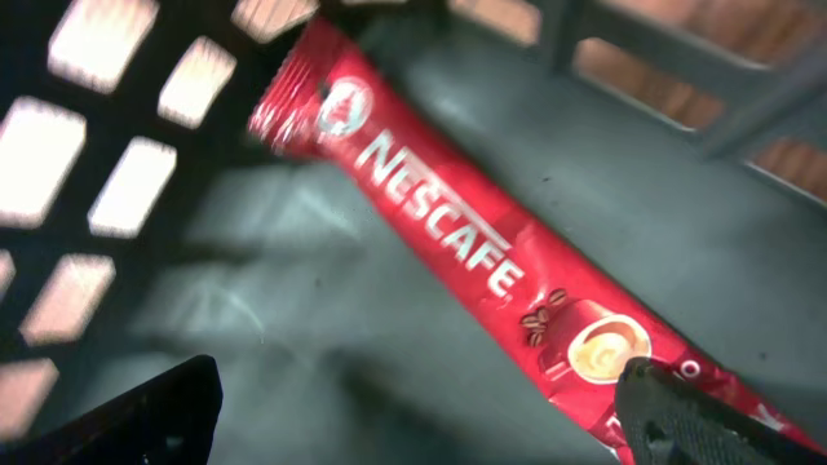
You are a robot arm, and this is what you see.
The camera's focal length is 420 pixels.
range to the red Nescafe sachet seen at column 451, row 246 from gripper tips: 1.3 inches.
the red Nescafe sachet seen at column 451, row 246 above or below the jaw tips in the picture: Above.
